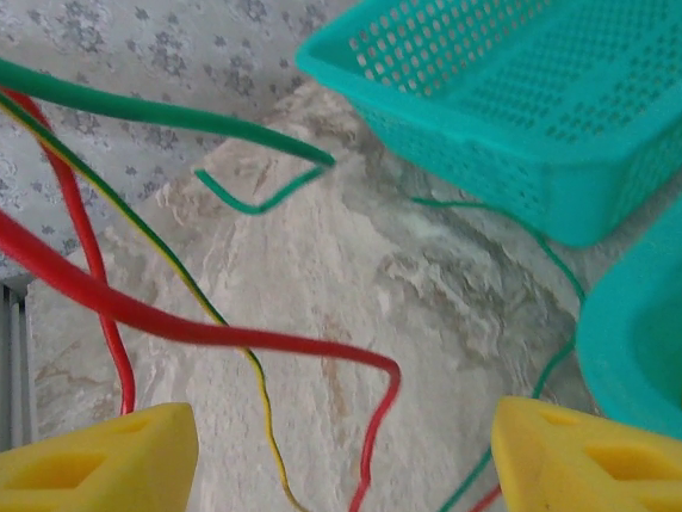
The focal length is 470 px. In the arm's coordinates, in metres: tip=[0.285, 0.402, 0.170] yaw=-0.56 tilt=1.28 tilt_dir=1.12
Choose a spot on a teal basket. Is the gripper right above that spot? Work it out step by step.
Teal basket: pixel (550, 85)
Where the gripper would land: below the image
Gap right in the image ~ 0.133 m
Gap up in the image ~ 0.311 m
Image right, in the arm's axes = (cos(yaw), sin(yaw)) = (cos(-0.56), sin(-0.56)) = (0.847, -0.531)
Image up, in the arm's axes = (-sin(yaw), cos(yaw)) = (0.531, 0.847)
Move = gap right * image right + gap up * image up = 0.133 * (0.847, -0.531) + 0.311 * (0.531, 0.847) = (0.278, 0.193) m
Target = tip + move = (0.285, 0.402) + (0.278, 0.193) = (0.563, 0.595) m
Length of the move = sqrt(0.278**2 + 0.193**2) = 0.338 m
Lined up (within 0.02 m)? 0.338 >= 0.02, so no
